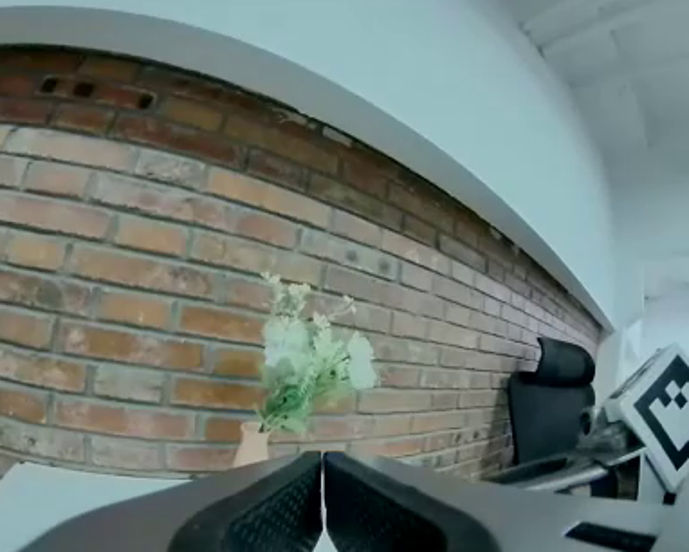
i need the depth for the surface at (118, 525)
3.3 centimetres, roughly.

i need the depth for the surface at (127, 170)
34.5 centimetres, roughly.

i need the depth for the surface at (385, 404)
55.4 centimetres, roughly.

